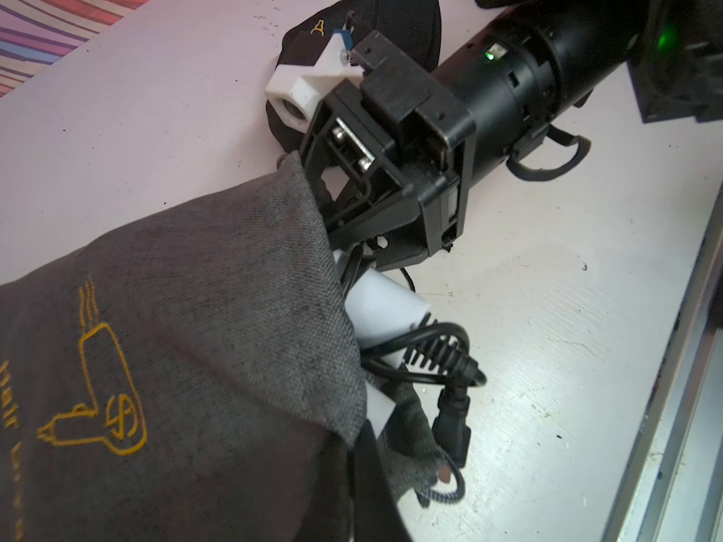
<question>Verify: the spot at (170, 184) has smaller depth from the camera than the spot at (604, 478).</question>
<answer>no</answer>
<question>How much distance separates the camera from the spot at (67, 86)? No need to be exact. Spell it out.</question>
<answer>fourteen inches</answer>
<question>Which is more close to camera, the spot at (115, 26) or the spot at (377, 287)?</question>
<answer>the spot at (377, 287)</answer>
<question>Tell me the distance from the viewpoint to the spot at (316, 262). No need to be exact. Spell it out.</question>
<answer>four inches</answer>
<question>Depth estimate for the spot at (308, 485), please. No need to be exact. Spell it out.</question>
<answer>four inches</answer>
<question>Distance between the spot at (170, 184) and the spot at (67, 86) please
No need to be exact. Spell it out.</question>
<answer>eight inches</answer>
<question>Now find how far the spot at (604, 478) is from the spot at (115, 26). No need to be exact. Spell it out.</question>
<answer>twenty-seven inches</answer>
